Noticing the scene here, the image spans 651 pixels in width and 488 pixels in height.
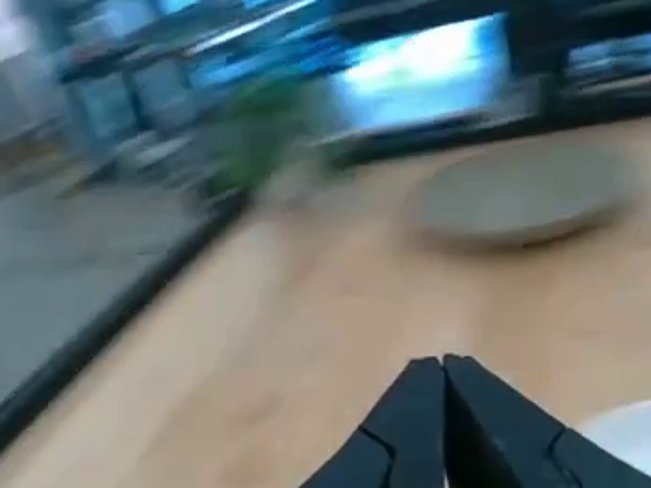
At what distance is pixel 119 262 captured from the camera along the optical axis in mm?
2852

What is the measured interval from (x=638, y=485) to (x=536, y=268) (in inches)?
15.21

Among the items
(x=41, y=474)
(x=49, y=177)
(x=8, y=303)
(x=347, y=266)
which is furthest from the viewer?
(x=49, y=177)

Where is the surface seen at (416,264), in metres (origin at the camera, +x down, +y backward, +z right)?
(0.017, -0.483, 0.075)

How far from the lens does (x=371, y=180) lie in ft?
2.301

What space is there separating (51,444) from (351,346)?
210mm

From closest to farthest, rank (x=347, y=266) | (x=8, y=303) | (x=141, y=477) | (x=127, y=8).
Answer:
(x=141, y=477) → (x=347, y=266) → (x=8, y=303) → (x=127, y=8)

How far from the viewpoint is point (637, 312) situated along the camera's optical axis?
345 millimetres

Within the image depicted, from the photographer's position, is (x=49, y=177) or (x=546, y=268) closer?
(x=546, y=268)

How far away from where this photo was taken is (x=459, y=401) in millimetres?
83

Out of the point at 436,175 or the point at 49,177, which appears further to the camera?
the point at 49,177

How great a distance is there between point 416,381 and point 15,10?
381.2 cm

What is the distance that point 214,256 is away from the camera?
629mm

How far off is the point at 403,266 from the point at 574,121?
32.0 centimetres

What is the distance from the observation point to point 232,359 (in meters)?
0.438

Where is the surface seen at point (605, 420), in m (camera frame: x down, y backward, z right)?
(0.079, -0.257, 0.126)

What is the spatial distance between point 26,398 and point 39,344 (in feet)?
6.868

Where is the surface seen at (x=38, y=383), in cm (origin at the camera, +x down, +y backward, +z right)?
(10.5, -46.5, -21.4)

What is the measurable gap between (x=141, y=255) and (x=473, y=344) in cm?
266.3

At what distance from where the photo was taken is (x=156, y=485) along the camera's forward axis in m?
0.339

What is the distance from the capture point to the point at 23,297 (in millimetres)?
2842

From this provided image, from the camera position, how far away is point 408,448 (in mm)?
68
